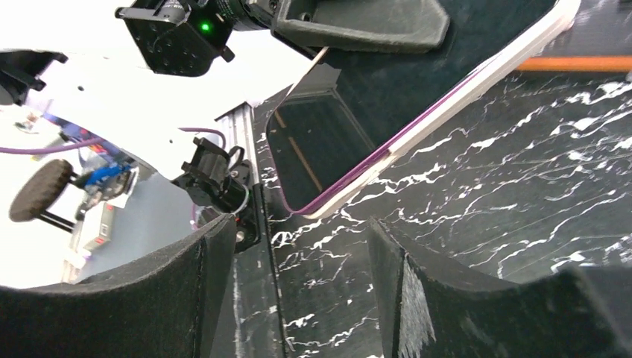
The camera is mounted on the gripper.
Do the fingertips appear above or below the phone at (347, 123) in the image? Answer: In the image, the fingertips are below the phone at (347, 123).
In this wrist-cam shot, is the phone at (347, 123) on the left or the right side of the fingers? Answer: That's right.
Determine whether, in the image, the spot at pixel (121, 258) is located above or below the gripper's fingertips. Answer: The spot at pixel (121, 258) appears below the gripper's fingertips in the image.
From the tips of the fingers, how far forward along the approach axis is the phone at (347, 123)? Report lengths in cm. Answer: 3.9 centimeters.
